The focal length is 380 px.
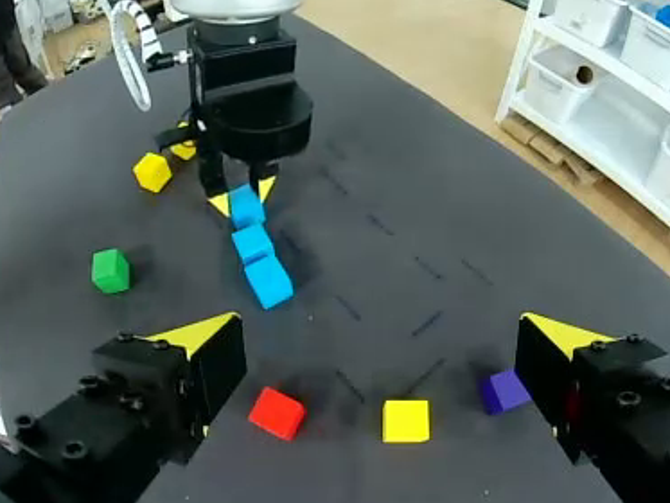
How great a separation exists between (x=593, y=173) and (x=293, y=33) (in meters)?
1.366

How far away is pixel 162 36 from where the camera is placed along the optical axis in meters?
0.637

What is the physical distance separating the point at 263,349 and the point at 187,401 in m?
0.244

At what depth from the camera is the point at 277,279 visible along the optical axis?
320mm

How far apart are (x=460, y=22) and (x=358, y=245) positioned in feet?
8.293

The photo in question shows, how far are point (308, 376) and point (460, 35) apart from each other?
245.6 cm

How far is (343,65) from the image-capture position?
22.01 inches

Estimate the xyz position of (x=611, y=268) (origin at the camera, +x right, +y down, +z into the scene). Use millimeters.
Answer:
(299, 31, 338)

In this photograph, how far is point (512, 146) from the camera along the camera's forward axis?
1492 mm

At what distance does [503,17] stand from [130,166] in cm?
293.8

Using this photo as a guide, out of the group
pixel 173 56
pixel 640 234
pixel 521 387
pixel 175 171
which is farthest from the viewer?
pixel 640 234

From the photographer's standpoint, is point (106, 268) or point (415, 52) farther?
point (415, 52)

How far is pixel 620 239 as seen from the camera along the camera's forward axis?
357 millimetres

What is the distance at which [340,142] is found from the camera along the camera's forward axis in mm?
454

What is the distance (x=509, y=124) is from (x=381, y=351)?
5.130 ft

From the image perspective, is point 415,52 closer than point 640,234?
No

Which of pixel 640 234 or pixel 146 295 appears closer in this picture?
pixel 146 295

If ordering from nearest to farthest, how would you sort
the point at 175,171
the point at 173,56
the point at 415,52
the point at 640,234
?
the point at 173,56 < the point at 175,171 < the point at 640,234 < the point at 415,52

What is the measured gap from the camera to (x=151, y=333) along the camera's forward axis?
320 mm

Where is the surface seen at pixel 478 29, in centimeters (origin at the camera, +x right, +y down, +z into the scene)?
(95.5, -150.3, 213.4)

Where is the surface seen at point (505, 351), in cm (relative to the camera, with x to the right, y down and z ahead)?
(14.5, 9.3, 30.4)

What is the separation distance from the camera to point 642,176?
3.721 feet

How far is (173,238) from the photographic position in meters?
0.378
